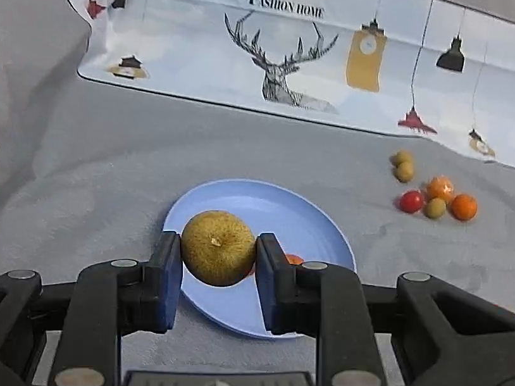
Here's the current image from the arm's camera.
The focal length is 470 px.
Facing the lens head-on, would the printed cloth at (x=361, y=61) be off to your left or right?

left

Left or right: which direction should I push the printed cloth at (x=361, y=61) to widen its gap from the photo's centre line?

right

